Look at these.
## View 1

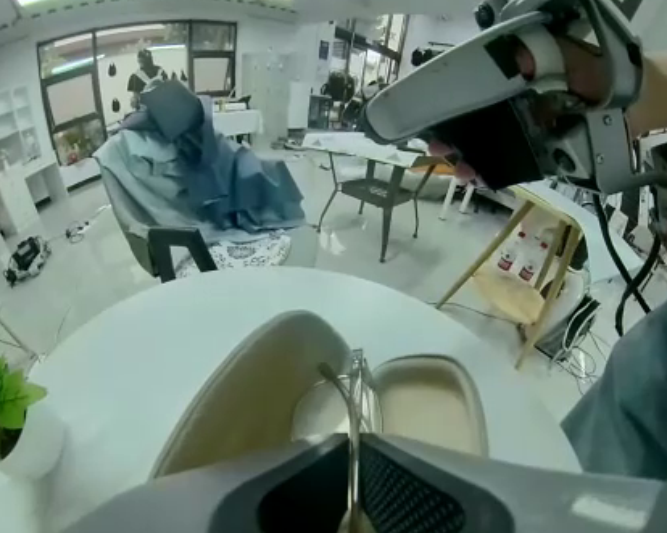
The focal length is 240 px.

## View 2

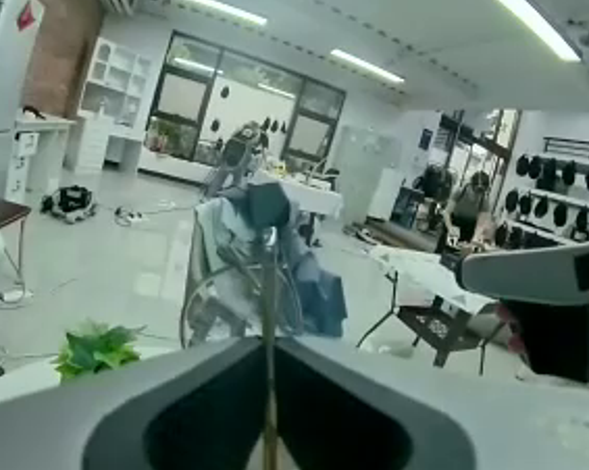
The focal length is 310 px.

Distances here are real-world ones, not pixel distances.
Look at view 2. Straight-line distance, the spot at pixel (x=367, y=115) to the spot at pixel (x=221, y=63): 231 cm.
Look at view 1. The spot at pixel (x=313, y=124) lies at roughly 489 cm from the camera.
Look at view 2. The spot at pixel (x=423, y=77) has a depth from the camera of 385 cm.
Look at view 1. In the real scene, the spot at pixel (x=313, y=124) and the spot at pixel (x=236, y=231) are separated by 504 cm, point to point.
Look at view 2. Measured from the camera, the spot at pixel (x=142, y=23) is 352 cm away.
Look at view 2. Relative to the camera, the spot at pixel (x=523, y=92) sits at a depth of 348 cm.
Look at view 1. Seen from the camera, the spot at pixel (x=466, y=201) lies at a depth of 257 cm.
